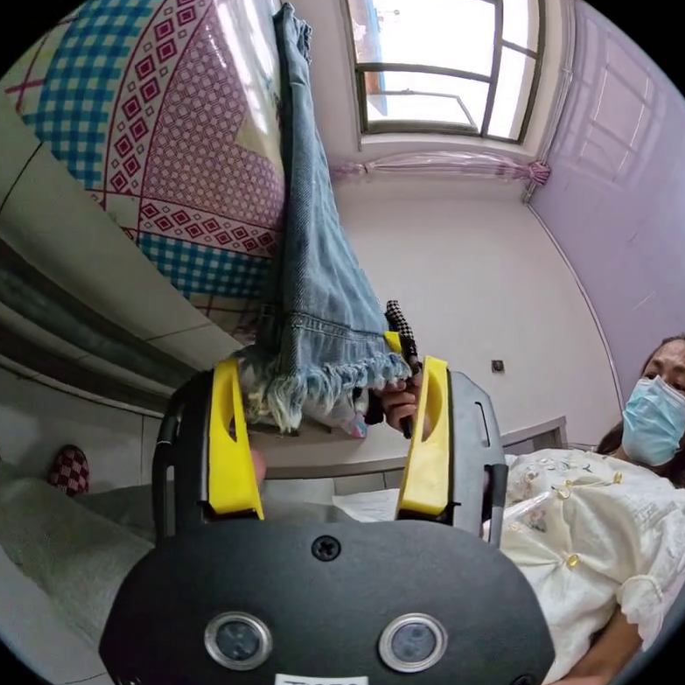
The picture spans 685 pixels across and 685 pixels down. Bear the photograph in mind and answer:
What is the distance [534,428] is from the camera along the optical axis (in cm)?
135.9

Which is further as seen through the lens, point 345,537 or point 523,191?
point 523,191

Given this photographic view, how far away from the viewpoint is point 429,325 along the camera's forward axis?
172.2cm

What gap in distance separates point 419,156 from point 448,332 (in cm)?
153.9

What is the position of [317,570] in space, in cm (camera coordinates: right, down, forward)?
(-0.5, 4.8, 3.8)

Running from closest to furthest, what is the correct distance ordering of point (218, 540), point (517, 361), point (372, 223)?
point (218, 540)
point (517, 361)
point (372, 223)

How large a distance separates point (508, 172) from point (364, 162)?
1412mm

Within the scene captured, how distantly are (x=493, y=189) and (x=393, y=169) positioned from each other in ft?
3.903

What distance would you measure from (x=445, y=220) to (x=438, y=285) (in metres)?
0.774

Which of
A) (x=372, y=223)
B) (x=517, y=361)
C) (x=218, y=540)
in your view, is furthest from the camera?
(x=372, y=223)

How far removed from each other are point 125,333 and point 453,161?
2504 mm

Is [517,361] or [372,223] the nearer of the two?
[517,361]

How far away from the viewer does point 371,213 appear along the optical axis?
215.6 cm

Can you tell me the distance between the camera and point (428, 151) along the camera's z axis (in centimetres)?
173.5

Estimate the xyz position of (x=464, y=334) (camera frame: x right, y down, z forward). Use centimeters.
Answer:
(88.2, -6.8, 166.0)

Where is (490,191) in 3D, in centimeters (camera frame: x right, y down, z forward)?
(156.3, -162.2, 206.2)

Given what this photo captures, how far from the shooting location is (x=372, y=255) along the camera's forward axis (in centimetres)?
199.4

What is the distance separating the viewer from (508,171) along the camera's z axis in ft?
5.634

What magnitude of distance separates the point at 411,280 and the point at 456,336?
0.558 m

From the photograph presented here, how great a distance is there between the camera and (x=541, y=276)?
1.755 m

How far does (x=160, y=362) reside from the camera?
0.801 ft

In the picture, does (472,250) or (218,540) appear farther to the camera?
(472,250)

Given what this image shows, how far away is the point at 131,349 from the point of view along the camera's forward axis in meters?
0.202
